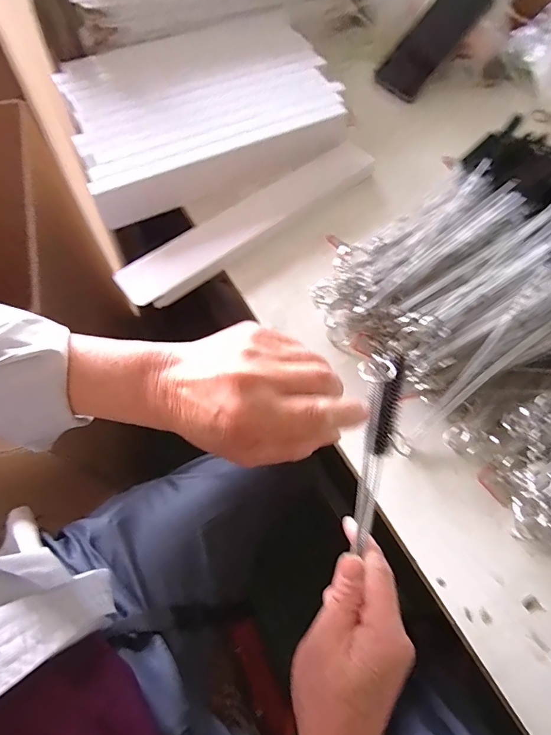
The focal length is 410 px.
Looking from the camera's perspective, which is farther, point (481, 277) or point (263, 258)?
point (263, 258)

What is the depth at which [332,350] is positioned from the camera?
425 mm

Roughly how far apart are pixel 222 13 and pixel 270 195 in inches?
10.85

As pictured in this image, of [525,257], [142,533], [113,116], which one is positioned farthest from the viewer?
[113,116]

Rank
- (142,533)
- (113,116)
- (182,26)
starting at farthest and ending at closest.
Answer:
1. (182,26)
2. (113,116)
3. (142,533)

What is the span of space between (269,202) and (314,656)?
1.441ft

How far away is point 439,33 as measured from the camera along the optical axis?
0.561 m

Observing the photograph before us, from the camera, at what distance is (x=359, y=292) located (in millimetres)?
405

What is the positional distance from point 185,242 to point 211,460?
27.4 centimetres

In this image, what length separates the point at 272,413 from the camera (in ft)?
0.746

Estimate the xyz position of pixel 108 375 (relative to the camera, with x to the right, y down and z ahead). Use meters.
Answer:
(-0.109, 0.006, 0.272)

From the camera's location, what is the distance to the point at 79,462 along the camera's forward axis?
552 mm

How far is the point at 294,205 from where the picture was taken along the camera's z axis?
486mm

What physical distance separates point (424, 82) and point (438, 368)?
45.6 cm

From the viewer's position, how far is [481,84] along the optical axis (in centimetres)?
59.0

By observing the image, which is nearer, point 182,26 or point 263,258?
point 263,258

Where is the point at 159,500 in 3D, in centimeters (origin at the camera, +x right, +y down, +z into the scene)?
(-13.6, 15.8, 48.0)

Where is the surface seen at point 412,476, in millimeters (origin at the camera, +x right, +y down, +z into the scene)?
(124, 99, 362)

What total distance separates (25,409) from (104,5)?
52.4cm

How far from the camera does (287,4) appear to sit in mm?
557

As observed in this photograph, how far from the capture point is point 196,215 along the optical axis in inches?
20.03

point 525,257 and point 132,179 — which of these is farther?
point 132,179

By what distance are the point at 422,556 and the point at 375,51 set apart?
2.241ft
